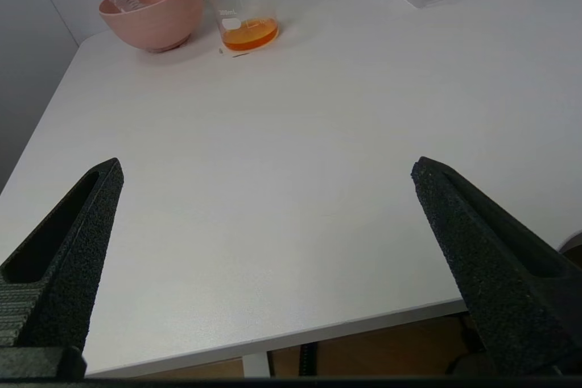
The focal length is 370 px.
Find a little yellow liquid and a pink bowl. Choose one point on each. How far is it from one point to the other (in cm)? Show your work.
Little yellow liquid: pixel (243, 38), depth ≈ 44.7 cm
Pink bowl: pixel (155, 27), depth ≈ 47.2 cm
Offset in the image plane ≈ 11.6 cm
Depth offset = 47.2 − 44.7 = 2.5 cm
Distance = √(offset in the image plane² + depth offset²) = √(11.6² + 2.5²) = 11.9 cm
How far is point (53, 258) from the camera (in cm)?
8.1
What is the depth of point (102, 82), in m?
0.500
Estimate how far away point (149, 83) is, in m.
0.463
